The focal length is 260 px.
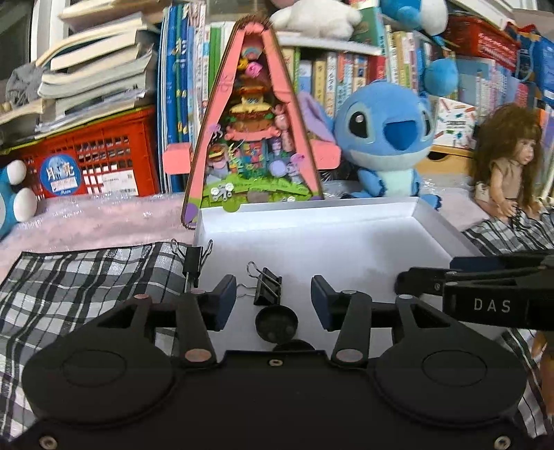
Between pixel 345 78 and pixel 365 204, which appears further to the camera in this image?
pixel 345 78

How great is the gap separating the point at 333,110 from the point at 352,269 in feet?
0.901

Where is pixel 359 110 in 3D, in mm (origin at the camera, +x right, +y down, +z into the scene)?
(103, -132, 286)

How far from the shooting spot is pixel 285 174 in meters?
0.301

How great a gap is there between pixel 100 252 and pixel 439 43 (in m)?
0.682

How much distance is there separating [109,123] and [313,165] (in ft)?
0.923

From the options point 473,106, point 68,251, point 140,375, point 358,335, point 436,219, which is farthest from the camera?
point 473,106

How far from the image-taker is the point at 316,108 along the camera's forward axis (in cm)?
32.5

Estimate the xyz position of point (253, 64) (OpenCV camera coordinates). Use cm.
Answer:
(-2.2, -15.5, 22.8)

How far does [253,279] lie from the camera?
0.232 metres

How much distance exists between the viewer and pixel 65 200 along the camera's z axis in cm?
32.7

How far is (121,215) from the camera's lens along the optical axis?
12.27 inches

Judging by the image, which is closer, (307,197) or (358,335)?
(358,335)

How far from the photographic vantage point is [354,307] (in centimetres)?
8.6

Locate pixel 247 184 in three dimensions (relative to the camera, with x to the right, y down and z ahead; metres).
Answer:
(-0.033, -0.040, 0.302)

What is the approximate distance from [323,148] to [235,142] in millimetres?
111

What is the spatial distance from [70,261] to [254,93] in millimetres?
286

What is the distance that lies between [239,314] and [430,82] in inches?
19.56

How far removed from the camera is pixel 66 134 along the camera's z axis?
0.280m

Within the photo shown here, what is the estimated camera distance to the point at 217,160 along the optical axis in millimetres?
293

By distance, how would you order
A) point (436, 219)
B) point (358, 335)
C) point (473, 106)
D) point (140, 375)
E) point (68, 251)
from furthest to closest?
1. point (473, 106)
2. point (436, 219)
3. point (68, 251)
4. point (358, 335)
5. point (140, 375)

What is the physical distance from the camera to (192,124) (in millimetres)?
340

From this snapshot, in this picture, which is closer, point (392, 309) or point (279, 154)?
point (392, 309)
